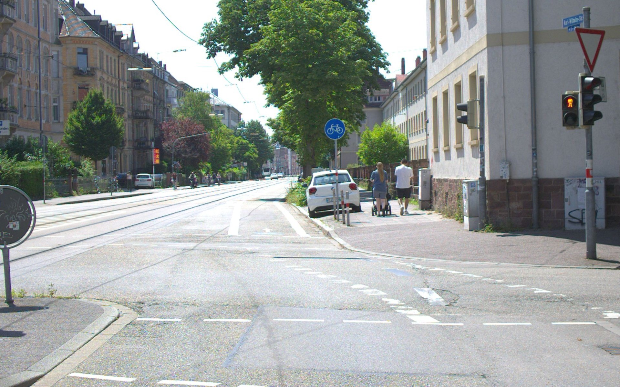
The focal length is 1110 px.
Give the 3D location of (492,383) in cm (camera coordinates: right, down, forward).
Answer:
(138, 144, 827)

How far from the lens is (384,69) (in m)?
62.8

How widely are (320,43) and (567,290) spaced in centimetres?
3863

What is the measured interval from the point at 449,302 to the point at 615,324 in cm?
229

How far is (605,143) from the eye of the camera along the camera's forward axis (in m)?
22.5

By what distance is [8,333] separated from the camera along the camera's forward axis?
10101mm

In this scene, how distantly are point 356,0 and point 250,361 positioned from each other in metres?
55.6

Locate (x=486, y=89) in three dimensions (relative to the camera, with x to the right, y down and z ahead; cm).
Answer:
(397, -221, 2463)

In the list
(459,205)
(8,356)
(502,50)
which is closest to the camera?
(8,356)

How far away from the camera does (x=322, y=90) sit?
51384 mm

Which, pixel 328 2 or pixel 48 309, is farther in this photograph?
pixel 328 2

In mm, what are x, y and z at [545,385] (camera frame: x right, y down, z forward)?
(1740, 1431, 8110)

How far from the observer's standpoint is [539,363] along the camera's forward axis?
9.07 metres

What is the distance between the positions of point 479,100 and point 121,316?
13659 mm

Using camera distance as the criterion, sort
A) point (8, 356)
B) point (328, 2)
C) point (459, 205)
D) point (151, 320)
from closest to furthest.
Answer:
point (8, 356)
point (151, 320)
point (459, 205)
point (328, 2)

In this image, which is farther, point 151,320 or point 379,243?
point 379,243

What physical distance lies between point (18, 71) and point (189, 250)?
6174 centimetres

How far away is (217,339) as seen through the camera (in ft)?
33.3

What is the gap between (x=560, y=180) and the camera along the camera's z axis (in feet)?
74.7

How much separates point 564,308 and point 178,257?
342 inches

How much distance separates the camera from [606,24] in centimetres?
2241

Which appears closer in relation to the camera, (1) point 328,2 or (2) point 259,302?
(2) point 259,302

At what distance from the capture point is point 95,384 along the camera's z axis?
799 centimetres
